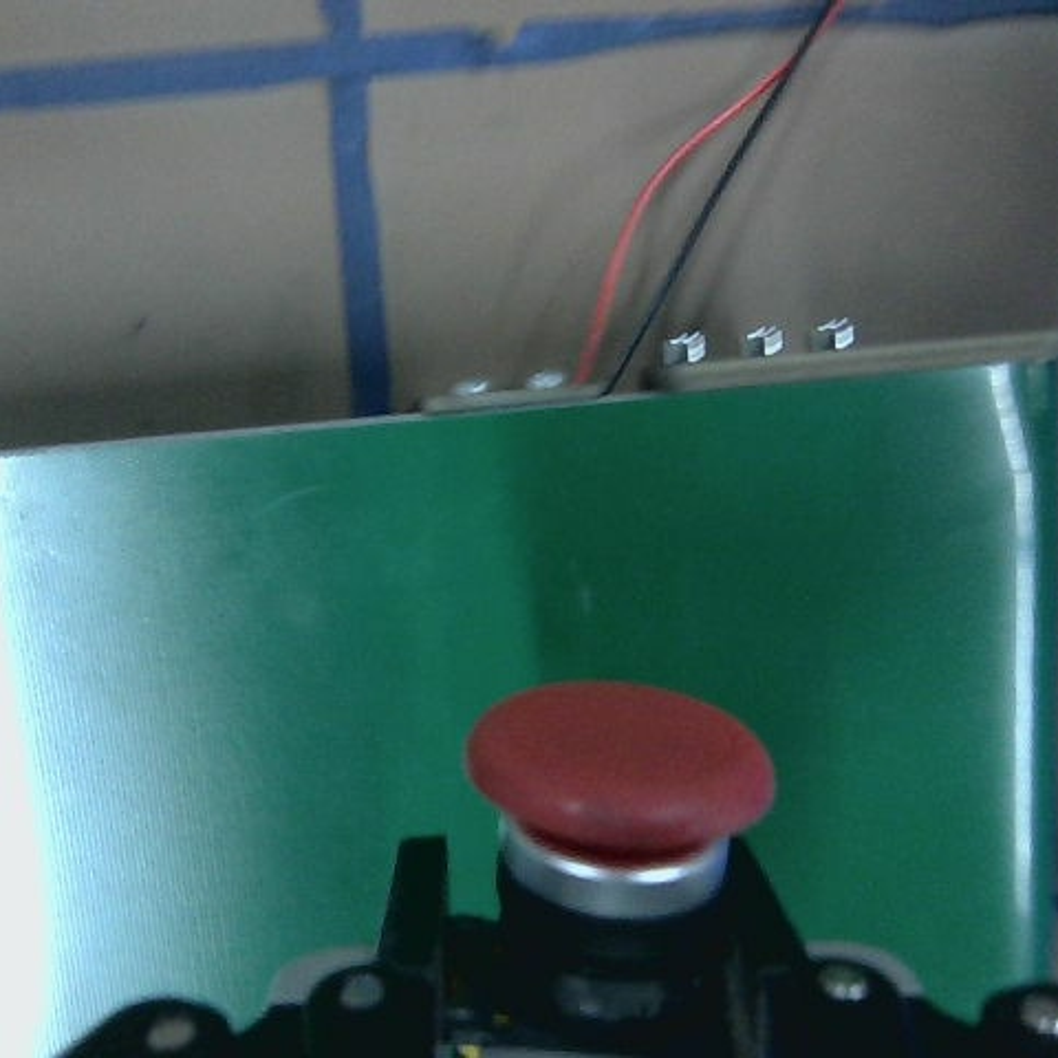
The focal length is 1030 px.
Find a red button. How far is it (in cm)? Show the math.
Location: (616, 772)
Edges: (469, 752), (772, 795)
Size in pixels = √((772 - 469)² + (795 - 752)²) = 306 px
Physical size ≈ 4.1 cm
Distance from the camera = focal length × physical size / size in pixels = 1030 × 4.1 / 306 = 13.8 cm
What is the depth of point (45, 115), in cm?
24.6
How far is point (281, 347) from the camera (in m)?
0.26
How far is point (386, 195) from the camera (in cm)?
25.2
